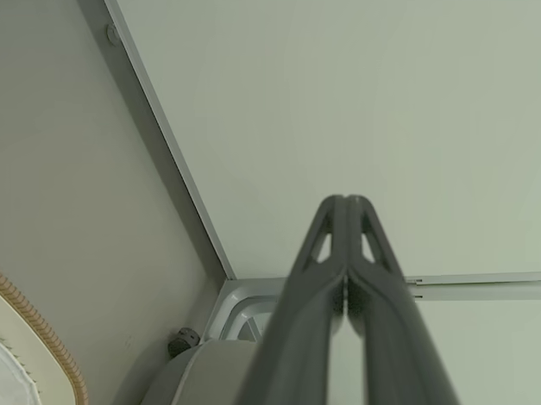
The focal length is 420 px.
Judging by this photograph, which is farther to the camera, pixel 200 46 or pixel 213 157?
pixel 213 157

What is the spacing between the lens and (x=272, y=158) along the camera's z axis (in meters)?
0.778

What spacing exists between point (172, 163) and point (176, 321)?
337mm

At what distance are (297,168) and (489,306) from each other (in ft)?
1.719

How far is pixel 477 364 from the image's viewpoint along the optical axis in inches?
38.74

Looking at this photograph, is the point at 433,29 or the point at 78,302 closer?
the point at 433,29

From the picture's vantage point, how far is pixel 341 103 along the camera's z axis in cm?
68.1

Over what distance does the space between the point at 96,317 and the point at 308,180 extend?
42.2cm

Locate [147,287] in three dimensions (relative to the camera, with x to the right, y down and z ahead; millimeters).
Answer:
(-229, 160, 845)

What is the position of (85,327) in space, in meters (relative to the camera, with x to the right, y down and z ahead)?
(-0.283, 0.194, 0.698)

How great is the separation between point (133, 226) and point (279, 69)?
39.7 centimetres

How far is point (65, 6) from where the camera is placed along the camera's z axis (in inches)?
26.95

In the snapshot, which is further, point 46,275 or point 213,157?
point 213,157

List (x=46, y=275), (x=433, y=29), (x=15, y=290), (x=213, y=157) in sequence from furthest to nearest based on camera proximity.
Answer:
(x=213, y=157)
(x=46, y=275)
(x=433, y=29)
(x=15, y=290)

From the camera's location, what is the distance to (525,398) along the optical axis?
102.7cm

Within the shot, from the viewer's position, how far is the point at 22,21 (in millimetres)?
613

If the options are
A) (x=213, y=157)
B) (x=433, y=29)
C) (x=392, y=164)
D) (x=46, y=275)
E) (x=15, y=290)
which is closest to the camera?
(x=15, y=290)

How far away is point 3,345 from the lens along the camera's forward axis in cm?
45.5

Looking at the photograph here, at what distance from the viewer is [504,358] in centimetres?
95.1

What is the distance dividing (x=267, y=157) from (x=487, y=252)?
0.478m

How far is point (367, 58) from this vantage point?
2.050 feet

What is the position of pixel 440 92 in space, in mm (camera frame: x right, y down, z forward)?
(268, -175, 626)

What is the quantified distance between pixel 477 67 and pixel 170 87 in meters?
0.504
